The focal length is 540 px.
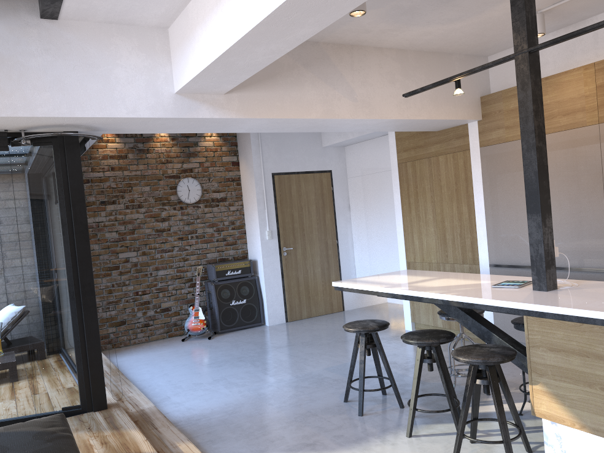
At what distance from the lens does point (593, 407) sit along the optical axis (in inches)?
105

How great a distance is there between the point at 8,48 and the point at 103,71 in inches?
21.7

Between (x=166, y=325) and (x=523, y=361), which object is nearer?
(x=523, y=361)

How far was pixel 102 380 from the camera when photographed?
13.1 feet

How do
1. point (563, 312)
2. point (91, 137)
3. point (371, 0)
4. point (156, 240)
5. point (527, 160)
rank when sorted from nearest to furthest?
point (563, 312)
point (527, 160)
point (371, 0)
point (91, 137)
point (156, 240)

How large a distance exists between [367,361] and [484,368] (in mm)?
2374

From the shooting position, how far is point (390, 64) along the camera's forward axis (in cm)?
476

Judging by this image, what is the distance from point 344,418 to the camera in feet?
12.8

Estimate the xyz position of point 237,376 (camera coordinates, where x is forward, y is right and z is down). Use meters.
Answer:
(5.24, -0.62, 1.45)

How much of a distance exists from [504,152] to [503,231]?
2.44 ft

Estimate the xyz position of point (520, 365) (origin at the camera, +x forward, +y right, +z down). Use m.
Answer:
(3.44, 1.38, 0.88)

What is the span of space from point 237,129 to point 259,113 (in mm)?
474

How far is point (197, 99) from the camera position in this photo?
12.7 feet

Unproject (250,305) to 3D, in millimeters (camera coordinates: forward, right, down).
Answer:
(7543, -722, 1097)

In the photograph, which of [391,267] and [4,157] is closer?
[4,157]

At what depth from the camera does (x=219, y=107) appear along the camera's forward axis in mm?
3964

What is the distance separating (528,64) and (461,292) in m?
1.42

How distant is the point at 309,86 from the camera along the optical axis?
14.3 ft

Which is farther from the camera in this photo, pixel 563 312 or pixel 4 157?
pixel 4 157

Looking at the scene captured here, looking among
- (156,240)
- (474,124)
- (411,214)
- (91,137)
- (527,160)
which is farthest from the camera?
(156,240)

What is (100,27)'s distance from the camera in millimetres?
3571

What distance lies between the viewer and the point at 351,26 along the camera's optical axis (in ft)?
13.4

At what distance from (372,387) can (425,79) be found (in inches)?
109
